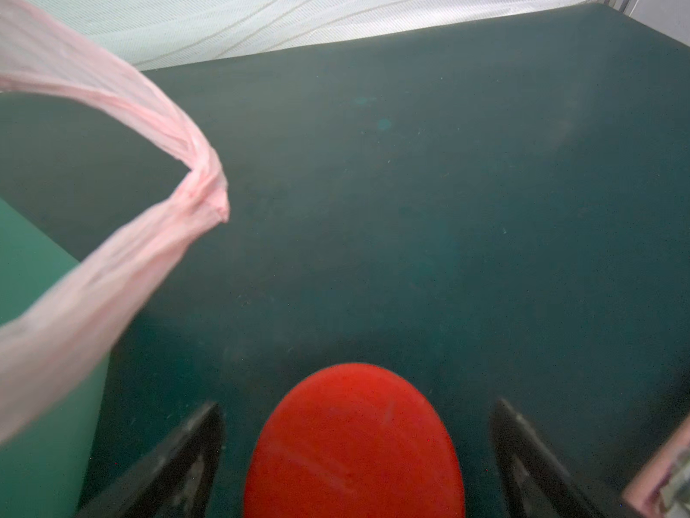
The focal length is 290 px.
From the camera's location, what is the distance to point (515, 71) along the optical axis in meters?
0.27

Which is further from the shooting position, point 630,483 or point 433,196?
point 433,196

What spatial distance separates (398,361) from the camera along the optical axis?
0.439 ft

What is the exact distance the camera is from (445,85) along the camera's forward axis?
0.866 ft

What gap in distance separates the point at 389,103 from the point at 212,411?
0.25m

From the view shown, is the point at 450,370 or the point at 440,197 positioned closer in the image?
the point at 450,370

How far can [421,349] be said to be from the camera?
0.14m

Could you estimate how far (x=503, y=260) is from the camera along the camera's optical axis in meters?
0.16

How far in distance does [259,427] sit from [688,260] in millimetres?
226

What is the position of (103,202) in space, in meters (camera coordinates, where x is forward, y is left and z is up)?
(0.217, 0.177, 0.039)

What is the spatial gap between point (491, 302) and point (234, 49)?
1.318 feet

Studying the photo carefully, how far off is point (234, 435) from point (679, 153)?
31.1 cm

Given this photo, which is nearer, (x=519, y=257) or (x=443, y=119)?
(x=519, y=257)

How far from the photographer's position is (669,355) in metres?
0.12

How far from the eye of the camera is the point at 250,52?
14.33 inches

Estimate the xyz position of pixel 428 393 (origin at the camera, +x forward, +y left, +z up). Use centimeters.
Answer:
(12.5, -3.6, -5.4)

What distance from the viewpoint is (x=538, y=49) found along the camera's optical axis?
0.29 m
